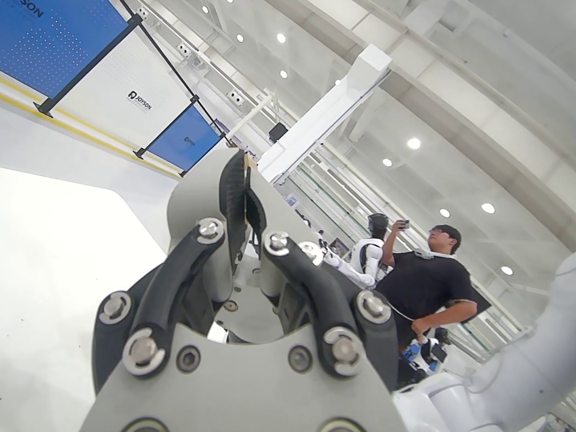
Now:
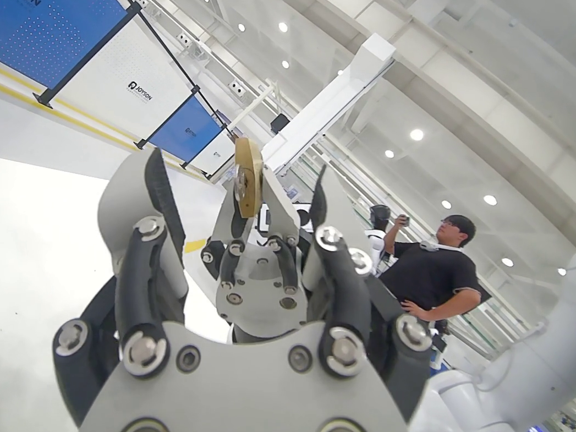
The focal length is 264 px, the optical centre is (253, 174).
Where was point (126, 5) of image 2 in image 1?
[127, 16]
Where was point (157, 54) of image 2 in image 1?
[157, 65]
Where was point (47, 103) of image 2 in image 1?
[47, 112]
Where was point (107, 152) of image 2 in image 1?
[107, 161]
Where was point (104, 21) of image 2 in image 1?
[105, 32]
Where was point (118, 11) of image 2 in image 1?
[119, 23]
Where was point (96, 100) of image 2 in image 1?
[96, 110]
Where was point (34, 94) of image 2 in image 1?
[35, 103]
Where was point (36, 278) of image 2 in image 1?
[41, 286]
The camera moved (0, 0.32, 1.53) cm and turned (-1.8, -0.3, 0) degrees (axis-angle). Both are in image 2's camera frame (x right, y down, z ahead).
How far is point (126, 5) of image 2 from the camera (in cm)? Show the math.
Same point in image 1: (127, 16)
Lens distortion: too large to triangulate
Depth by eye ≈ 214.5 cm
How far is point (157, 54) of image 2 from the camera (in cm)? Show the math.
Same point in image 1: (157, 65)
Lens distortion: small
Without the rotation = (157, 65) rotated by (1.8, 0.3, 0) degrees = (157, 55)
Shift in y = 55 - 54 = 1 px, too small to triangulate
Depth by eye ≈ 273.0 cm
